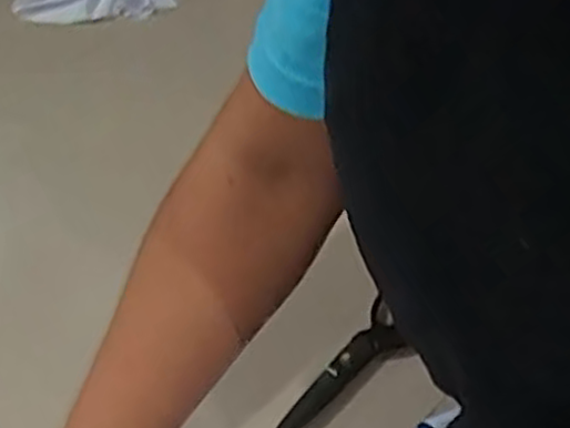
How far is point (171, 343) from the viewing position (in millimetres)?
423

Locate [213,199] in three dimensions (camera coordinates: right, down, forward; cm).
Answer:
(-3.8, -0.8, 41.8)

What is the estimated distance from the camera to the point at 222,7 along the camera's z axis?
1.202 metres

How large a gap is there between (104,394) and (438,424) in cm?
26.2

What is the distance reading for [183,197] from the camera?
0.422 m

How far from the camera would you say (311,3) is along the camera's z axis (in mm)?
324

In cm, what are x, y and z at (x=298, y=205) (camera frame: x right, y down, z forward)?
(0.7, -0.4, 43.3)

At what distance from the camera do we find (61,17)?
102.6 cm

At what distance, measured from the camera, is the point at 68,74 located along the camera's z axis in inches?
41.22

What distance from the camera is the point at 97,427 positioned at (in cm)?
41.6

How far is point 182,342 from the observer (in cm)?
42.6

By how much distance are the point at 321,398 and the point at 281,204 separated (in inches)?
8.90

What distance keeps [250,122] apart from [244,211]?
1.86 inches

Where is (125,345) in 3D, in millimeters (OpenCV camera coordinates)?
(-86, 72, 418)

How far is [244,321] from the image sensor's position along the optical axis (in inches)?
17.40

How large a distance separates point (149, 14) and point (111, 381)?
0.742m

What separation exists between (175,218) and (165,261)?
23 millimetres
